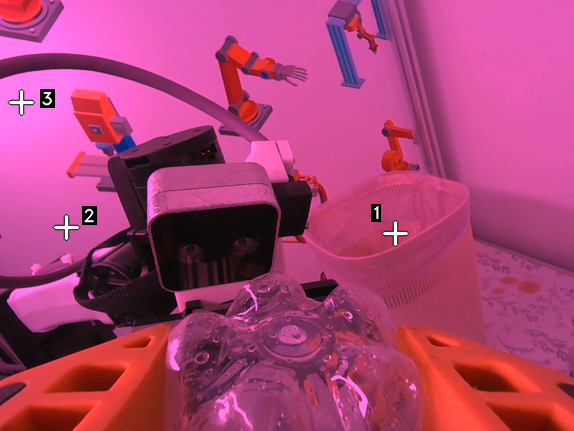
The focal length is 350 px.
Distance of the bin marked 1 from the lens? Its depth is about 29.1 inches.
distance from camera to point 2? About 26.8 inches.
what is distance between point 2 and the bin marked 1 Close to 25.9 inches.
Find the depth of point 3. 23.9 inches, roughly.
